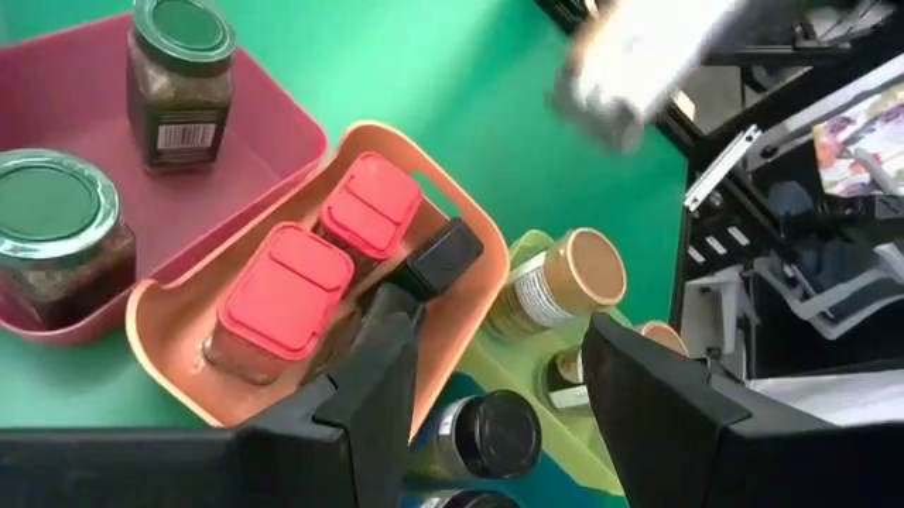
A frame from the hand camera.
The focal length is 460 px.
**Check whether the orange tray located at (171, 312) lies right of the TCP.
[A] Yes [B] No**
[B]

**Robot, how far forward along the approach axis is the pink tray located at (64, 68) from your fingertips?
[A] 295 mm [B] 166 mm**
[B]

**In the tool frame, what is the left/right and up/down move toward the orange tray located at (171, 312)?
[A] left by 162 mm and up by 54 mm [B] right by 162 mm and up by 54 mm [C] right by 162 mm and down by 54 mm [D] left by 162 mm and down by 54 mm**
[D]

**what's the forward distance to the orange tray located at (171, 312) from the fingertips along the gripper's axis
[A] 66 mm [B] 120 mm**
[B]

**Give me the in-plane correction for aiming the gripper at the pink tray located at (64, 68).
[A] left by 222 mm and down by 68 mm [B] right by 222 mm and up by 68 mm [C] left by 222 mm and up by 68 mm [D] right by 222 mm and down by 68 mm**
[C]

